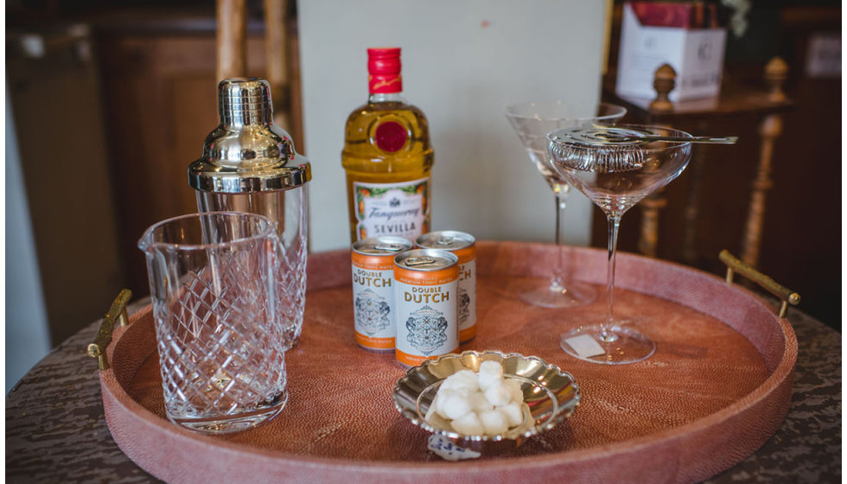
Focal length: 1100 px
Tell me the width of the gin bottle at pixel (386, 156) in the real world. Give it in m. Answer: I'd estimate 0.082 metres.
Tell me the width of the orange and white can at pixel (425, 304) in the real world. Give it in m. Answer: I'd estimate 0.047 metres.
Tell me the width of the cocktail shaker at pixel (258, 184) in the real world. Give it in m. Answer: I'd estimate 0.091 metres.
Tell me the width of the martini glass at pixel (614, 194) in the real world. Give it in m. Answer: I'd estimate 0.099 metres.
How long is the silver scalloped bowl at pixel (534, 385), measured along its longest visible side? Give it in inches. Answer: Roughly 5.3 inches.
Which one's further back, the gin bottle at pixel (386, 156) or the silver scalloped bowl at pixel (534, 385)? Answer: The gin bottle is farther.
